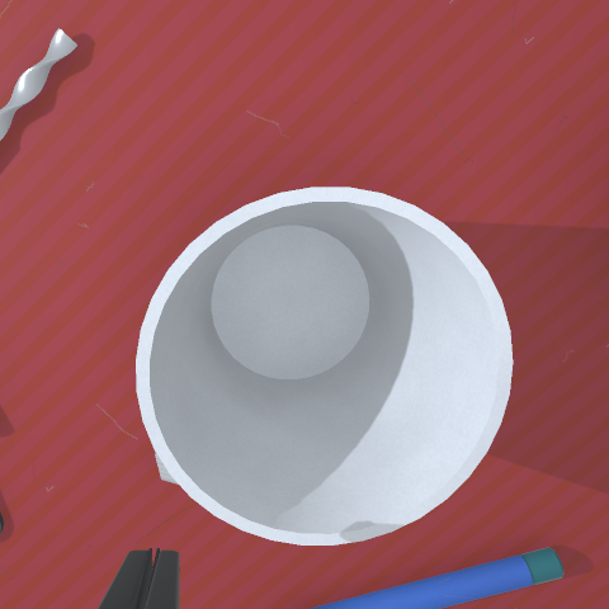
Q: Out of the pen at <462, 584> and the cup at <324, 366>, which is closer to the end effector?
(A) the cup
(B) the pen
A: A
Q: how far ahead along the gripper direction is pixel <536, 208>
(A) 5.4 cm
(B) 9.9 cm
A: B
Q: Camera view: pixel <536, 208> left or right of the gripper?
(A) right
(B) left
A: A
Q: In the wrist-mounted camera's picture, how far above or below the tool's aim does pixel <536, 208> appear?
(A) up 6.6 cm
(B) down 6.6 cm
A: A
